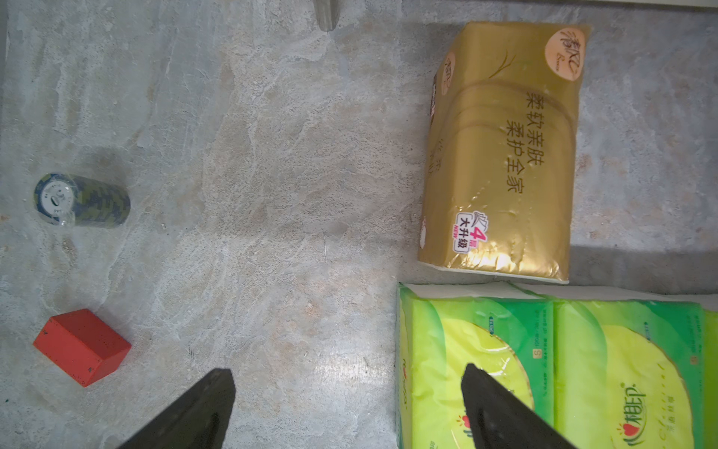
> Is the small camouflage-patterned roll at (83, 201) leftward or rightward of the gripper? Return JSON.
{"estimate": "left"}
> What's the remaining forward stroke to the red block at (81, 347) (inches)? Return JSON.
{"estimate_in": 3.3}
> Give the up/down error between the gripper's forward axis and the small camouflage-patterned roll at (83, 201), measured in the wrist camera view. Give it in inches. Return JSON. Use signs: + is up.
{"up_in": 0.8}
